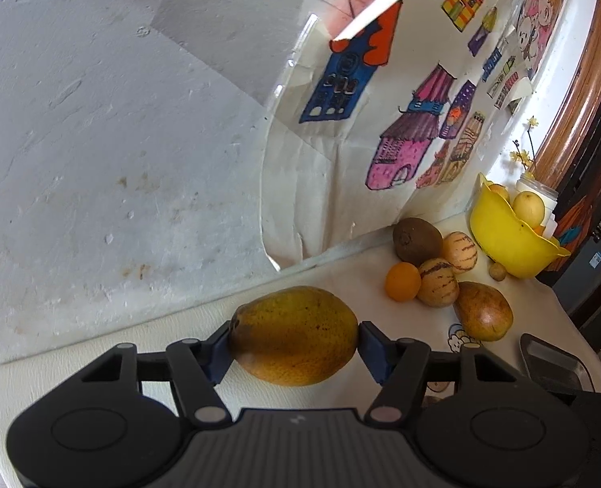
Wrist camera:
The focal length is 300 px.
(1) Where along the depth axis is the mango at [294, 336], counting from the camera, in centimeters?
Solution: 12.3 centimeters.
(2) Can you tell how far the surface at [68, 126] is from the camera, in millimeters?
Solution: 68 millimeters.
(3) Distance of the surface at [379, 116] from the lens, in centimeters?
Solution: 16.6 centimeters.
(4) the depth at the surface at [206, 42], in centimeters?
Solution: 8.2 centimeters.
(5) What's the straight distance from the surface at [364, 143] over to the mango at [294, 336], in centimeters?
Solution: 12.3 centimeters.
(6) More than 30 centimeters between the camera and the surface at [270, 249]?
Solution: Nope.
